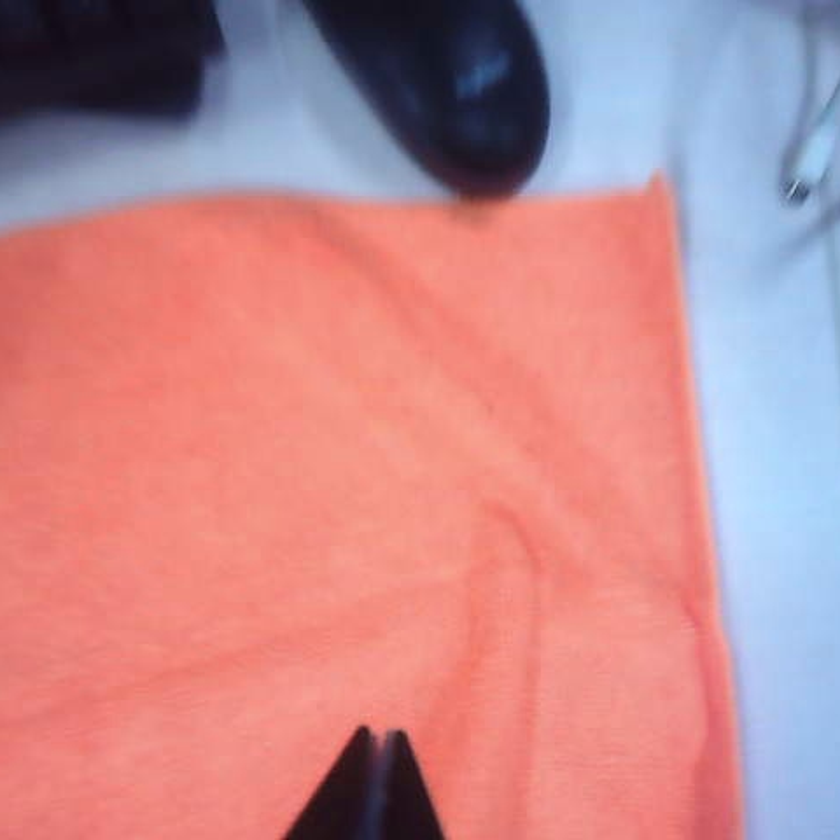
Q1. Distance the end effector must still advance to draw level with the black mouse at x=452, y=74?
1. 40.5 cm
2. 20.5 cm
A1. 2.

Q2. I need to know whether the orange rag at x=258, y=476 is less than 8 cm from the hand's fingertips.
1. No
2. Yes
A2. 1.

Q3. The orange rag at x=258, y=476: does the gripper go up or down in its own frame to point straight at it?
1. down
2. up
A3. 1.

